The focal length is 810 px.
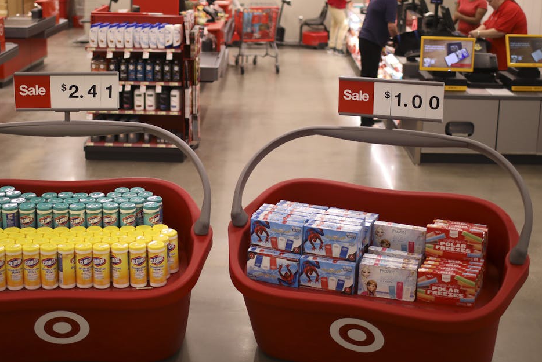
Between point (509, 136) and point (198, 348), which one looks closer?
point (198, 348)

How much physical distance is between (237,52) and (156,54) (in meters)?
7.32

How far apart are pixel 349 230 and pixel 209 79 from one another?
18.9ft

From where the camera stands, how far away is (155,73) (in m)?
7.99

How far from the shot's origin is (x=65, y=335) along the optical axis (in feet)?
13.4

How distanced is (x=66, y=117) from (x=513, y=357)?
2.86 metres

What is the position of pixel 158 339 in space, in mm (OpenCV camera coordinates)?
(-583, 820, 4178)

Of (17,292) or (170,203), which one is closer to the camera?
(17,292)

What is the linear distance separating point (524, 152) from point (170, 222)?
4662 millimetres

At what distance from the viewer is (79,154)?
829 centimetres

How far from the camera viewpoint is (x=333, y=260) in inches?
164

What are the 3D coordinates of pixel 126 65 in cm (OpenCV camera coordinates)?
(-146, -117, 805)

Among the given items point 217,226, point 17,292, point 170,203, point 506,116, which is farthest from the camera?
point 506,116

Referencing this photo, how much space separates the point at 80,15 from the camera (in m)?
18.2

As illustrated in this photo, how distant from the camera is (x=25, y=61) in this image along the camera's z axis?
41.4 ft

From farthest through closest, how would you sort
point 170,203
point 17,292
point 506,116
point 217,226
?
point 506,116 → point 217,226 → point 170,203 → point 17,292

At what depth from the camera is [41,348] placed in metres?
4.14

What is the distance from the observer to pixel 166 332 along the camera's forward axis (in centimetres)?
418

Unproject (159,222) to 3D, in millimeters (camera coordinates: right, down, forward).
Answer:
(-635, 238, 4580)

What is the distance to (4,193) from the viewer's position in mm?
4592

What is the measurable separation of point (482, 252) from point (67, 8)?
1575 centimetres

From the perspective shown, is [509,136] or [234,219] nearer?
[234,219]

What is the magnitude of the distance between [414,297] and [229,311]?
4.31 ft
